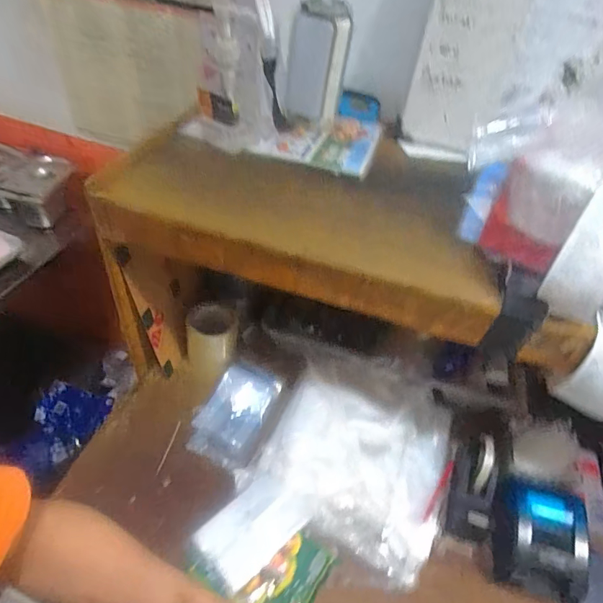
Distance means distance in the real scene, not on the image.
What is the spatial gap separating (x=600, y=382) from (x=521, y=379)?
1.010 ft

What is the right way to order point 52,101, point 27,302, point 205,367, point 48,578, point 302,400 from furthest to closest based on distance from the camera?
point 27,302 > point 52,101 > point 205,367 > point 302,400 > point 48,578

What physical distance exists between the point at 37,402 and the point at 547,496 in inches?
54.75

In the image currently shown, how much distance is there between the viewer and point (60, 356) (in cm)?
130.5

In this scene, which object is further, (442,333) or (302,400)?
(302,400)

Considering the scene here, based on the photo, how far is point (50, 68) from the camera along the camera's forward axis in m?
0.900

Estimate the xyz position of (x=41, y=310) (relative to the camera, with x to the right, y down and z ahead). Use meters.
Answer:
(-0.760, 0.029, 1.234)

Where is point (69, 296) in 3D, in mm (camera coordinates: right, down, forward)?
(-660, -12, 1204)

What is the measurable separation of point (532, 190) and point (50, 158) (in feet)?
3.440

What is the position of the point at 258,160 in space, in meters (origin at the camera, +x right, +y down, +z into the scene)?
(-0.064, -0.210, 0.648)

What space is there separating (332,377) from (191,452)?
0.282m

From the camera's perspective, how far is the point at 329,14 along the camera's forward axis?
0.629 m

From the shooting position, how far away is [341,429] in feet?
2.303

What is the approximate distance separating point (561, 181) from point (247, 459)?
592 millimetres

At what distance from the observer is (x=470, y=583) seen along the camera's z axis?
61.2cm

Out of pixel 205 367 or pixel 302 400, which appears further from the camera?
pixel 205 367

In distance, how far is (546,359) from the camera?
0.491 metres

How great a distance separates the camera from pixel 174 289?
745 millimetres

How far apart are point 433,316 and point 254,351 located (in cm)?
41.9

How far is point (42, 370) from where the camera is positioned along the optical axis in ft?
4.299

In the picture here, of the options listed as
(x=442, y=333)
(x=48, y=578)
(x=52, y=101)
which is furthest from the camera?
(x=52, y=101)

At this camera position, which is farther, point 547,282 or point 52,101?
point 52,101

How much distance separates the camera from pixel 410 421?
74.3 centimetres
